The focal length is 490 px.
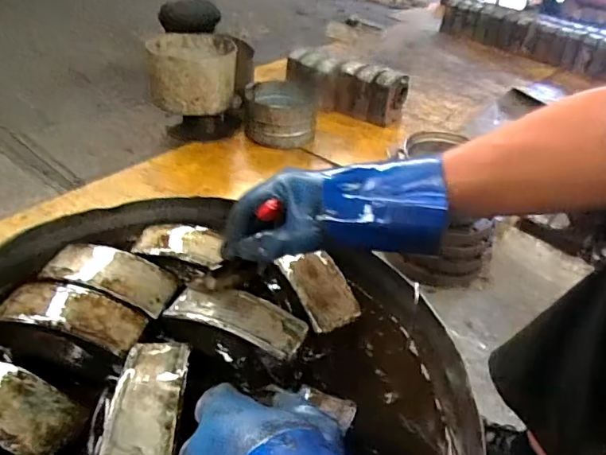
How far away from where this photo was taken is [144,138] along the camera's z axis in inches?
69.78

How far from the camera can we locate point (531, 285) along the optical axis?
3.971 ft

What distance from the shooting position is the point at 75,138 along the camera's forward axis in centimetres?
167.7

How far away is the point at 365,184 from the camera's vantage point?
0.445 m

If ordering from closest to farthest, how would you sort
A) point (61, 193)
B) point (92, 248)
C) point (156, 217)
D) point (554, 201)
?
1. point (554, 201)
2. point (92, 248)
3. point (156, 217)
4. point (61, 193)

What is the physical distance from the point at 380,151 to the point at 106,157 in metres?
0.979

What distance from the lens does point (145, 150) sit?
5.610 feet

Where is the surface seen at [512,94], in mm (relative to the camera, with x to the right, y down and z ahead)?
(927, -589, 2167)

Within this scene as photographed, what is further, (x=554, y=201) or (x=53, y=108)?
(x=53, y=108)

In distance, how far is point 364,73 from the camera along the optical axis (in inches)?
74.48

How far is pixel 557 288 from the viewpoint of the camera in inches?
47.69

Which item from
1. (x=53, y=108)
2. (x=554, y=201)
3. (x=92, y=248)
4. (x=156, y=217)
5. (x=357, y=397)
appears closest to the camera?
(x=554, y=201)

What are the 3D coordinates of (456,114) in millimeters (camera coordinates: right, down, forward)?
(679, -503, 2172)

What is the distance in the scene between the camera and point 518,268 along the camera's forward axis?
4.011ft

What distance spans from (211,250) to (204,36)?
143.0 centimetres

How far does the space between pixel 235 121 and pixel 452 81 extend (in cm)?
136.7

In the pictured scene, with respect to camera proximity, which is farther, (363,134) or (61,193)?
(363,134)

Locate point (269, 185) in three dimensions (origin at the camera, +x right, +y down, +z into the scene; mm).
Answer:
(-31, -39, 452)

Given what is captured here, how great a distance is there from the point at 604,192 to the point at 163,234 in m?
0.489

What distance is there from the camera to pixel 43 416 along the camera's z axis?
0.433m

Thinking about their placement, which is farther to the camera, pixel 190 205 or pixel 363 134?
pixel 363 134

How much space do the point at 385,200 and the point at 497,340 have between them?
2.731 ft

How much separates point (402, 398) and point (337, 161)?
127.4 cm
